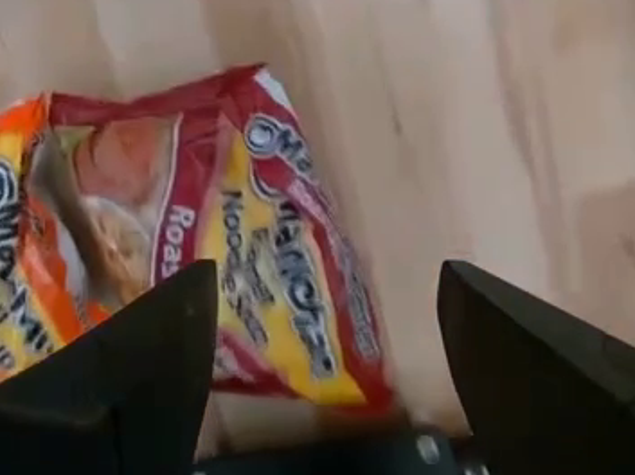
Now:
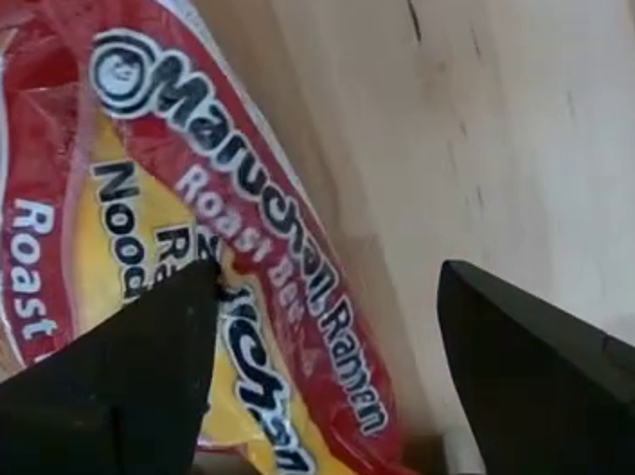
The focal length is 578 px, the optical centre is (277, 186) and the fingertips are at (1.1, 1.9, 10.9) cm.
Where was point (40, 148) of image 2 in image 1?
[191, 178]
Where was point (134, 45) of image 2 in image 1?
[267, 122]
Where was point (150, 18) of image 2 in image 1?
[275, 109]
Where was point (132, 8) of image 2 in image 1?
[267, 104]
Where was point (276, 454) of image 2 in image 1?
[313, 362]
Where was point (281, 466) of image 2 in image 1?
[315, 372]
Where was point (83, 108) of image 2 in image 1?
[218, 158]
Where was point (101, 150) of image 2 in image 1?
[225, 181]
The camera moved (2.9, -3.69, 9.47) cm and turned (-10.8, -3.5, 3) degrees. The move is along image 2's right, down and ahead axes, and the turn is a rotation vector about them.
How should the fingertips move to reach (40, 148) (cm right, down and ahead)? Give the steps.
Match in image 1: (191, 178)
Lens distortion: small
With the camera's turn undone = (191, 178) rotated by (10.8, 3.5, -3) degrees = (222, 72)
Parallax in x = 222 - 40 = 182 px
Pixels from centre = 222 - 277 = -55 px
Depth = (focal length * move right - pixels from centre * move ahead) / parallax = (578 * 2.9 - (-55) * 9.47) / 182 = (1676.2 - (-520.85)) / 182 = 2197.05 / 182 = 12.1 cm
Right of the camera = (x - centre x) * depth / focal length = (40 - 277) * 12.1 / 578 = -5.0 cm
Down from the camera = (y - centre y) * depth / focal length = (148 - 186) * 12.1 / 578 = -0.8 cm
From the fingertips = (right, down, depth) - fingertips = (-5.0, -0.8, 12.1) - (1.1, 1.9, 10.9) = (-6.1, -2.7, 1.2) cm
Is that point where the fingertips would close? no
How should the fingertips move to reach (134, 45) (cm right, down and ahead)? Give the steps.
Match in image 1: (267, 122)
Lens distortion: small
With the camera's turn undone = (267, 122) rotated by (10.8, 3.5, -3) degrees = (296, 8)
Parallax in x = 296 - 134 = 162 px
Pixels from centre = 296 - 277 = 19 px
Depth = (focal length * move right - pixels from centre * move ahead) / parallax = (578 * 2.9 - 19 * 9.47) / 162 = (1676.2 - 179.93) / 162 = 1496.27 / 162 = 9.2 cm
Right of the camera = (x - centre x) * depth / focal length = (134 - 277) * 9.2 / 578 = -2.3 cm
Down from the camera = (y - centre y) * depth / focal length = (45 - 186) * 9.2 / 578 = -2.2 cm
From the fingertips = (right, down, depth) - fingertips = (-2.3, -2.2, 9.2) - (1.1, 1.9, 10.9) = (-3.4, -4.1, -1.7) cm
Is that point where the fingertips would close? no
